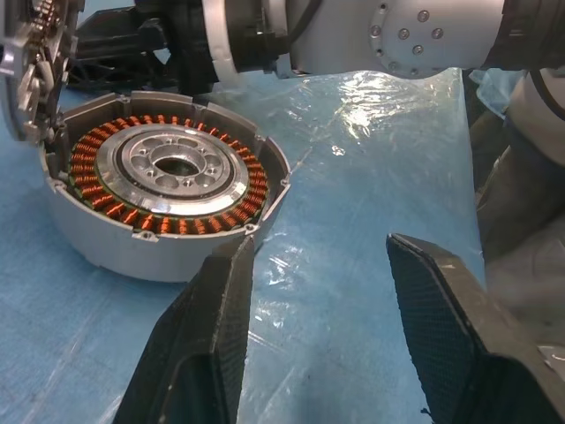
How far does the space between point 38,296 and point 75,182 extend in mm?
41

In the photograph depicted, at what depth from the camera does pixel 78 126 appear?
0.136m

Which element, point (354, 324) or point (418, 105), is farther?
point (418, 105)

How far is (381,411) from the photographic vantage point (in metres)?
0.124

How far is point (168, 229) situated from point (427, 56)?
0.162 meters

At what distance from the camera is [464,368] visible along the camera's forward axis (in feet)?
0.204

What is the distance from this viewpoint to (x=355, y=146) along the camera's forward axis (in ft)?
0.858

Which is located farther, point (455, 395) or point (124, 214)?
point (124, 214)

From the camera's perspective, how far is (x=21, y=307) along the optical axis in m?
0.114

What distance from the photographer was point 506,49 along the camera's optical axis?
177 millimetres

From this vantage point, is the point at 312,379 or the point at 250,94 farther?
the point at 250,94

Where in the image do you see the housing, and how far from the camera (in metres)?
(163, 189), 0.126 metres

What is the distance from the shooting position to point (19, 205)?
0.140 meters

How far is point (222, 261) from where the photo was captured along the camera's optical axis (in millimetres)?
85

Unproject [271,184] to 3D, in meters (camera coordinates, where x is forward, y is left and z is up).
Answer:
(0.154, 0.004, 0.013)

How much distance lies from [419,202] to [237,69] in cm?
14.5

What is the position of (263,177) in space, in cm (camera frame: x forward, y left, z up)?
(15.3, 0.7, 1.6)

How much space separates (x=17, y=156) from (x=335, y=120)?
21.3 centimetres
